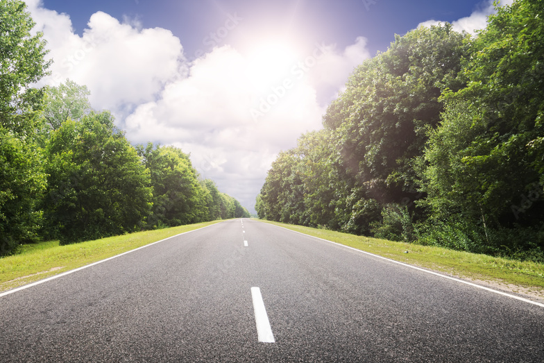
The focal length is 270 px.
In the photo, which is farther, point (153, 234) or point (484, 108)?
point (153, 234)

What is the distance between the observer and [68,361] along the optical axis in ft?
7.33

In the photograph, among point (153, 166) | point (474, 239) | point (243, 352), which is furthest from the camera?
point (153, 166)

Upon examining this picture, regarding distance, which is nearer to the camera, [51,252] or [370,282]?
[370,282]

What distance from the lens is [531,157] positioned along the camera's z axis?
38.5 feet

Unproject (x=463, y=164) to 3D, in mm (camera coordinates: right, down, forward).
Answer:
(8313, -692, 13268)

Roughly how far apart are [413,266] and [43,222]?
27304mm

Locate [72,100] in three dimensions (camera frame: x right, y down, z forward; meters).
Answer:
(-23.46, -9.39, 29.96)

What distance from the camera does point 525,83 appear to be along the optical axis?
11.8 metres

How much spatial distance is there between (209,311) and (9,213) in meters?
18.4

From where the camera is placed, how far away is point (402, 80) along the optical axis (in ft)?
67.6

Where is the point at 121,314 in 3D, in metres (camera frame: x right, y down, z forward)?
(-2.03, 1.78, 3.40)

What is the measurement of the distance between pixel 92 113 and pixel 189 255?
2833 cm

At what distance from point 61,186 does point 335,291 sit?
27654mm

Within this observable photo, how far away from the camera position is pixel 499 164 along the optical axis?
12.2 m

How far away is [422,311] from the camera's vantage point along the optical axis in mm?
4086

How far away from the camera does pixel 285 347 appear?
2770 millimetres

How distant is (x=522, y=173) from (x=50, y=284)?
1599 cm

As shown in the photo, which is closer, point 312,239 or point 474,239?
point 474,239

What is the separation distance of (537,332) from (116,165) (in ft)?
103

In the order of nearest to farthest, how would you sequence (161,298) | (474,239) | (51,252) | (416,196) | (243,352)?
1. (243,352)
2. (161,298)
3. (51,252)
4. (474,239)
5. (416,196)

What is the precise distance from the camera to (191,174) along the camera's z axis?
5111 centimetres

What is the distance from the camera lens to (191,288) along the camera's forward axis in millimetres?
4767
